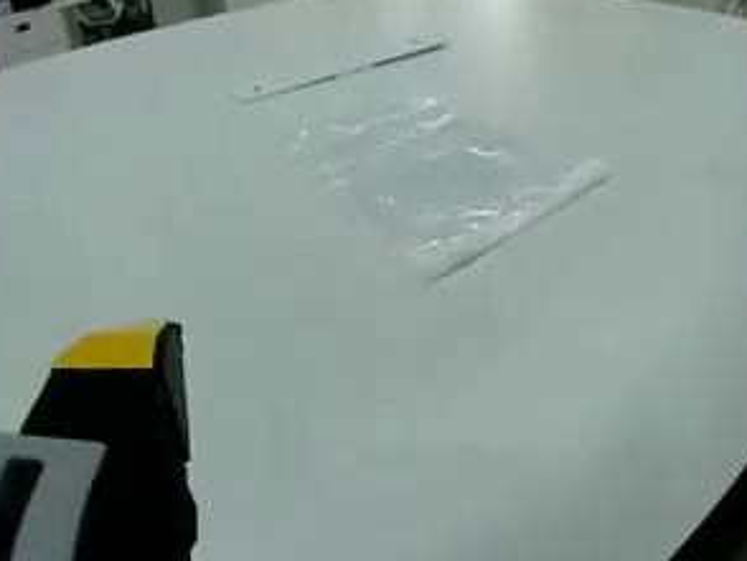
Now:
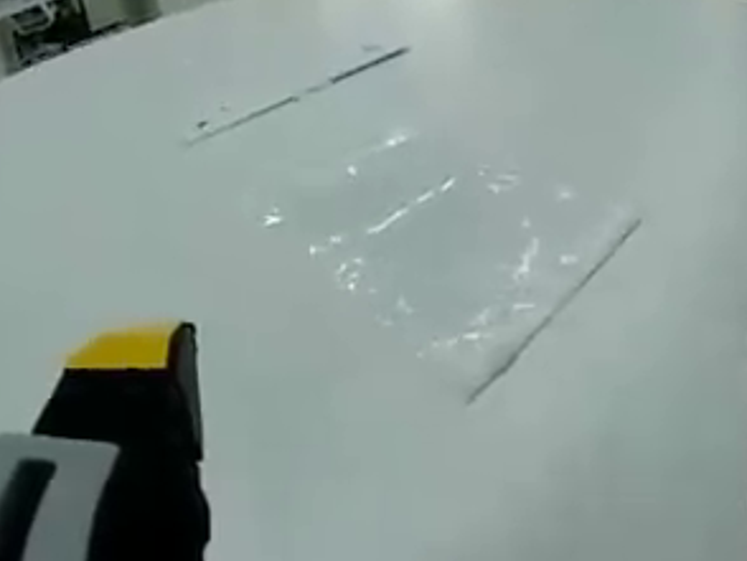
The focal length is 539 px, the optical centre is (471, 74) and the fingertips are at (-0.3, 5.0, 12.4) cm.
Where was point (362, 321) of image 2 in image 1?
[360, 235]
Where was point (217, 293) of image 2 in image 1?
[240, 227]
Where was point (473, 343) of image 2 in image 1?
[440, 245]
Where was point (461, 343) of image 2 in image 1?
[431, 246]
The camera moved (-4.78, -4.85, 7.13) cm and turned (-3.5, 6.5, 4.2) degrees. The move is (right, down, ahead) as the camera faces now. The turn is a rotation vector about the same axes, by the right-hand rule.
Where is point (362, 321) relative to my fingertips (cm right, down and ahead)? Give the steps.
In image 1: (360, 235)
Lens distortion: too large to triangulate
Depth ~ 27.7 cm
Right of the camera ~ -6.2 cm
Down from the camera ~ 13.9 cm
From the fingertips = (right, down, depth) - fingertips = (-6.2, 13.9, 27.7) - (-0.3, 5.0, 12.4) = (-5.9, 8.9, 15.3) cm
Would closing now pinch that exact spot? no
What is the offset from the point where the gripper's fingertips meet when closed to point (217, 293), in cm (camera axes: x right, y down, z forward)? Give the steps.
In image 1: (240, 227)
Lens distortion: too large to triangulate
Depth ~ 29.6 cm
Right of the camera ~ -16.2 cm
Down from the camera ~ 13.9 cm
From the fingertips = (right, down, depth) - fingertips = (-16.2, 13.9, 29.6) - (-0.3, 5.0, 12.4) = (-15.9, 8.9, 17.2) cm
Would closing now pinch that exact spot? no
